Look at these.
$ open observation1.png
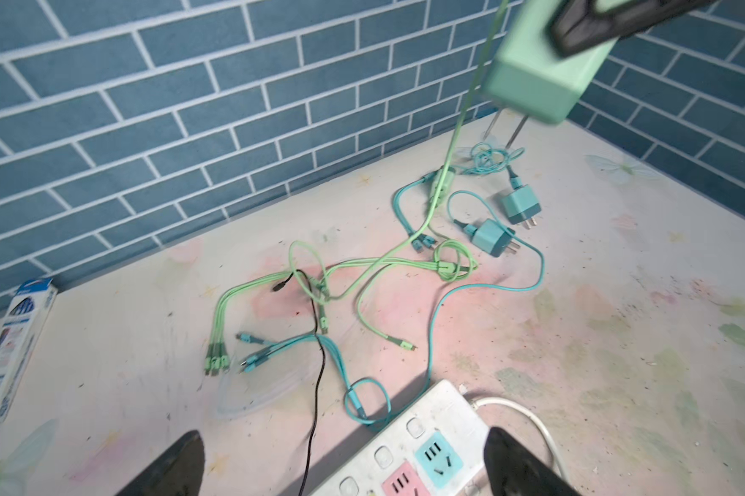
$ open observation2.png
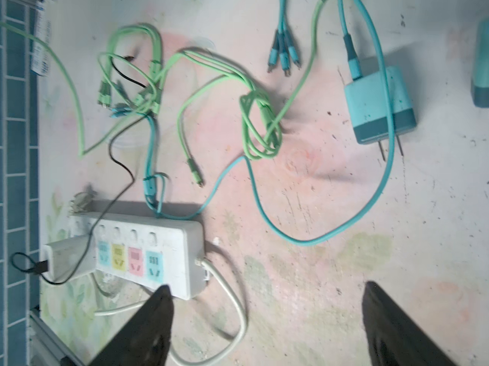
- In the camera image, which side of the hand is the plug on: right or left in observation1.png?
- right
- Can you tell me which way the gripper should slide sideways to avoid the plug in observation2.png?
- left
